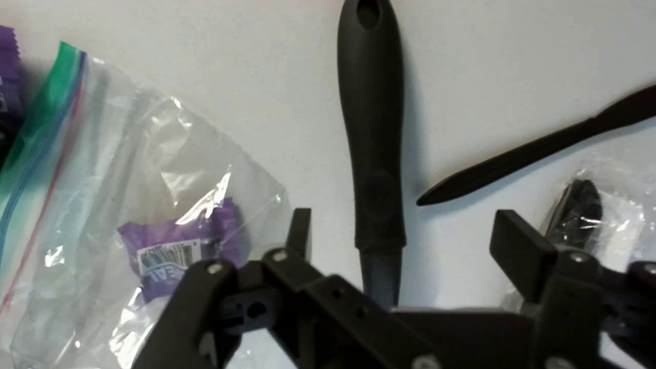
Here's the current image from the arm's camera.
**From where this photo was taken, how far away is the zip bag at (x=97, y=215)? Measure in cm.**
roughly 19.3 centimeters

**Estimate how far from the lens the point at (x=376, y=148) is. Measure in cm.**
roughly 16.4 centimeters

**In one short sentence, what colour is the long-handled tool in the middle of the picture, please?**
The tool is black.

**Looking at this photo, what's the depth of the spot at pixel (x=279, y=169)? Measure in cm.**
roughly 19.2 centimeters

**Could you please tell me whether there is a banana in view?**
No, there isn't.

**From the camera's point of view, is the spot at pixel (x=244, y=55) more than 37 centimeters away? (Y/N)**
N

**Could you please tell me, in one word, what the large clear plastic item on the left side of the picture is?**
Bag

